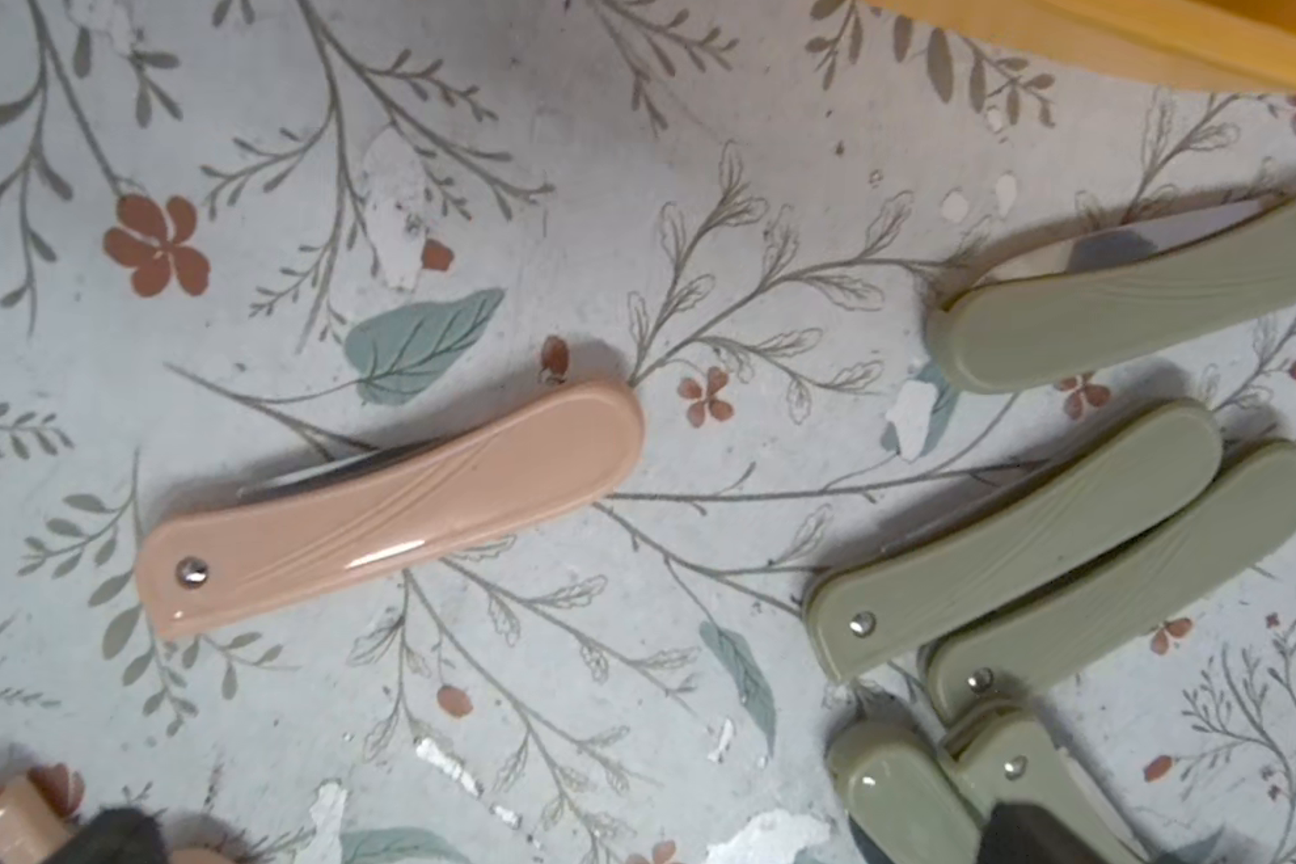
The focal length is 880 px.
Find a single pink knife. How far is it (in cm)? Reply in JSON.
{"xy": [389, 501], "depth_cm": 17.0}
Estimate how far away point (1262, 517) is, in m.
0.199
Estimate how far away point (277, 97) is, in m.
0.164
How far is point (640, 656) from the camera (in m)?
0.192
